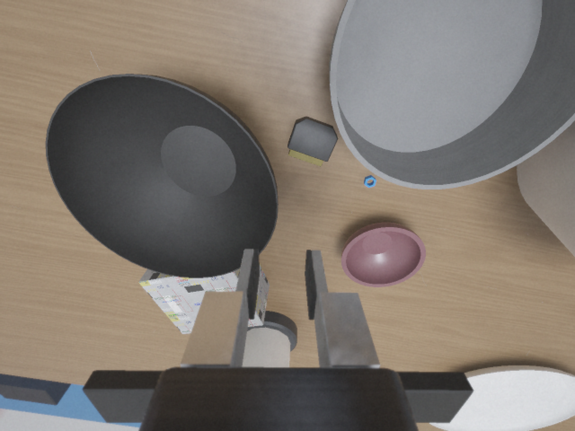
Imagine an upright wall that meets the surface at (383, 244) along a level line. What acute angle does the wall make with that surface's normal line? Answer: 0°
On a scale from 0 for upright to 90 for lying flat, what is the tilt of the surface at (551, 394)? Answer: 90°
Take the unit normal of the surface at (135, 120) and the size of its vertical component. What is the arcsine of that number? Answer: 43°
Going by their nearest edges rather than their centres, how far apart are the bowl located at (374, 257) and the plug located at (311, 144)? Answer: 3 in
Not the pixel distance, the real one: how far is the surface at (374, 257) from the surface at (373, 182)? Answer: 4 in
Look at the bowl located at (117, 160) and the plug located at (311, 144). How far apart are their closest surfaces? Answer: 1 in
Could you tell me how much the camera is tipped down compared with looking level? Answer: 56°
